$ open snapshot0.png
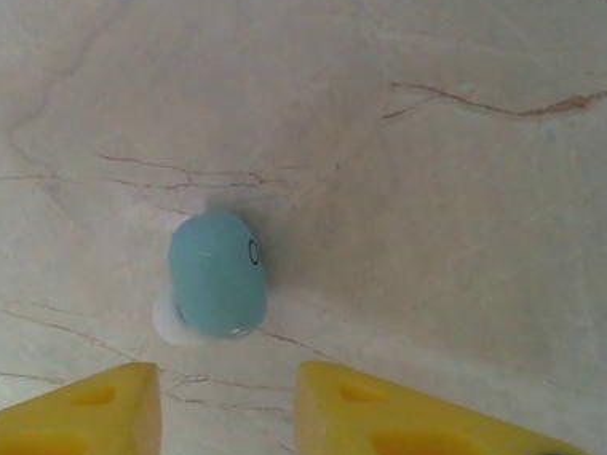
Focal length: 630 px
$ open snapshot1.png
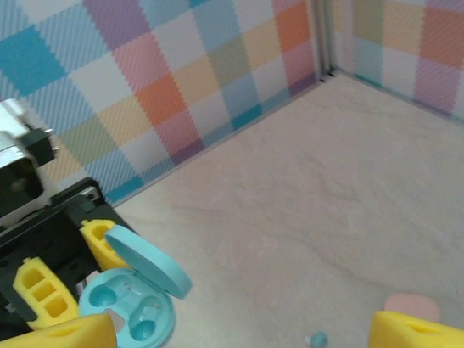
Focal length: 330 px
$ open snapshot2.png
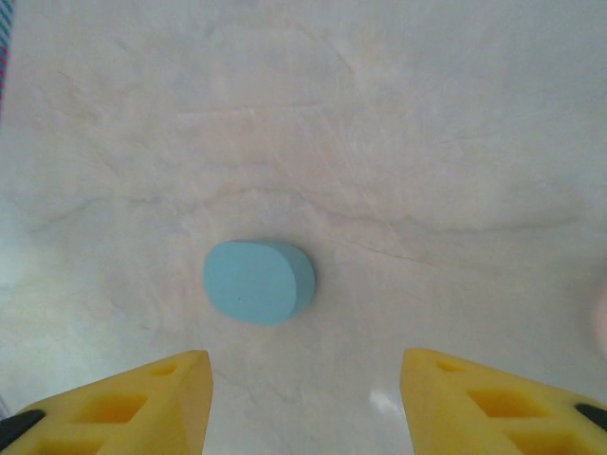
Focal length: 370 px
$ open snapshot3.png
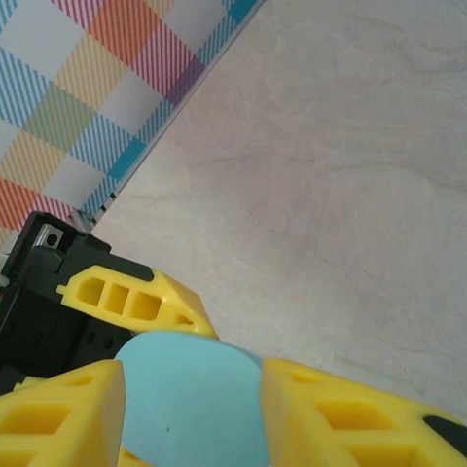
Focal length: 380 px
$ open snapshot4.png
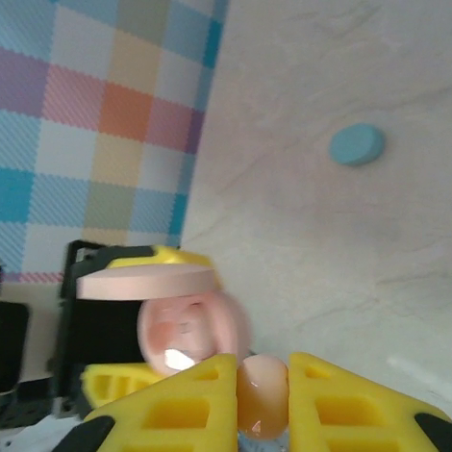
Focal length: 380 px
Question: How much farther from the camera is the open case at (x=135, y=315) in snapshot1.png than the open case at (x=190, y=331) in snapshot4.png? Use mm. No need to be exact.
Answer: 36 mm

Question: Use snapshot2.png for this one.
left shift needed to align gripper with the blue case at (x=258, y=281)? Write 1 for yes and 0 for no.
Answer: 1

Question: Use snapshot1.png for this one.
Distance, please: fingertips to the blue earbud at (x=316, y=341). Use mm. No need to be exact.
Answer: around 356 mm

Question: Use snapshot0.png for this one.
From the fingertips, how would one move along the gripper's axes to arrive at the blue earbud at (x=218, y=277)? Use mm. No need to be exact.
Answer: 1 mm to the left, 12 mm up and 13 mm forward

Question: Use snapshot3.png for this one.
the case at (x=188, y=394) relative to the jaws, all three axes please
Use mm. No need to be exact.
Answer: 1 mm to the left, 20 mm down and 13 mm forward

